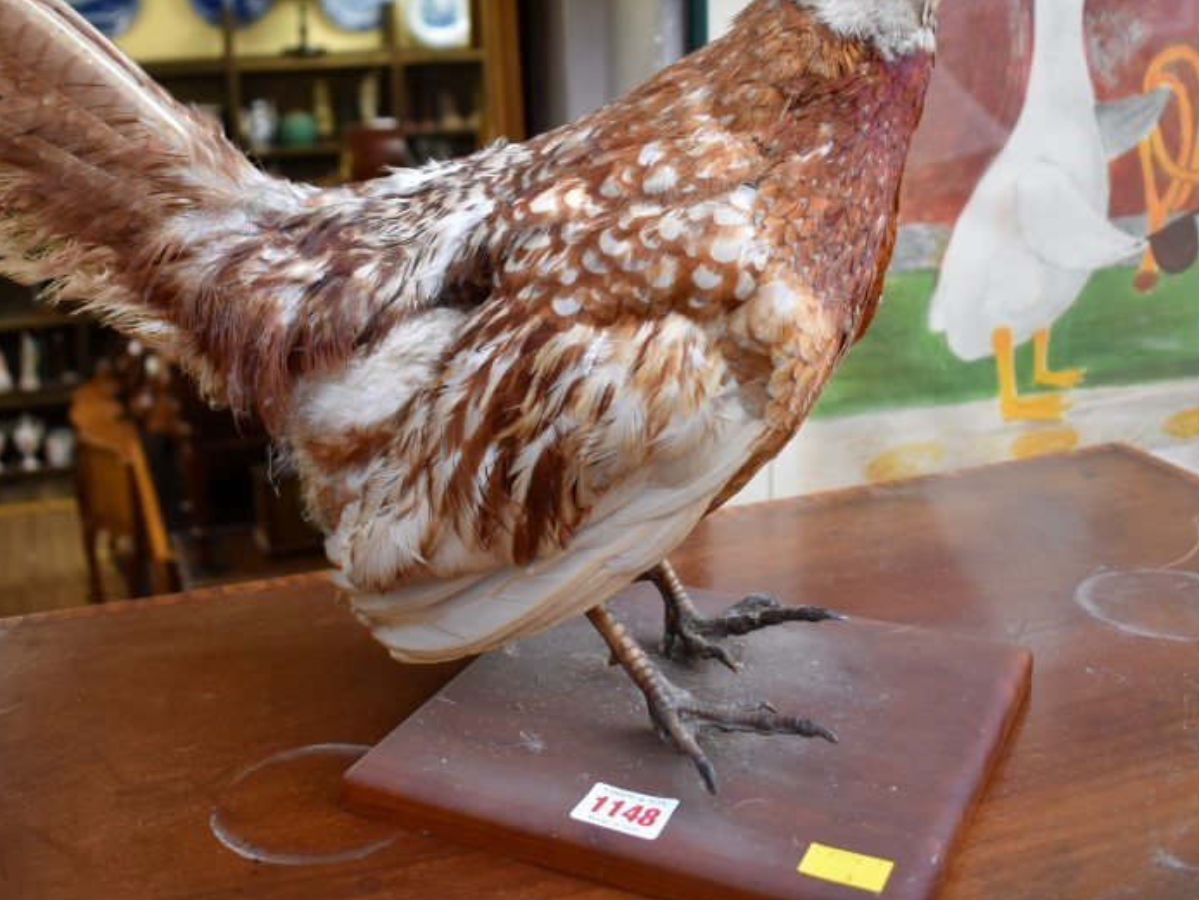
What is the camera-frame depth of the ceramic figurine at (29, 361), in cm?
441.4
